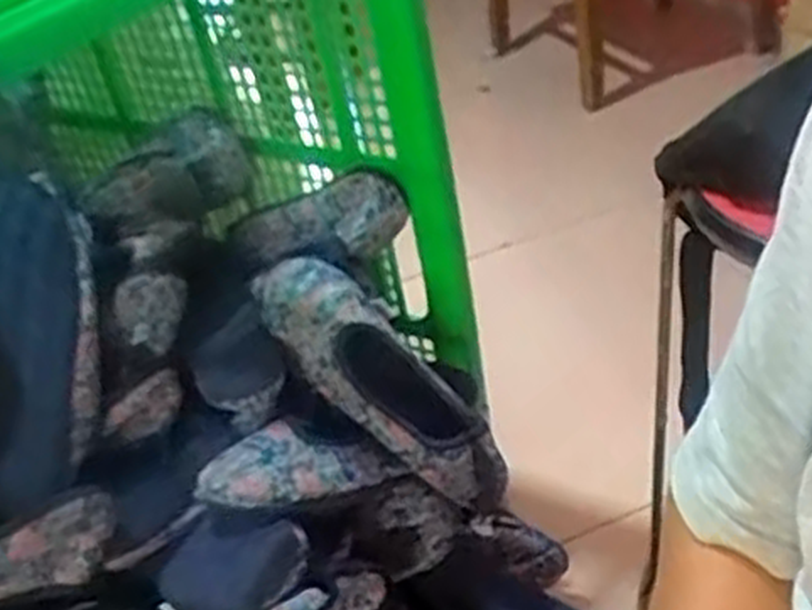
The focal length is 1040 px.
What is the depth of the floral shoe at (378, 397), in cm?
88.1
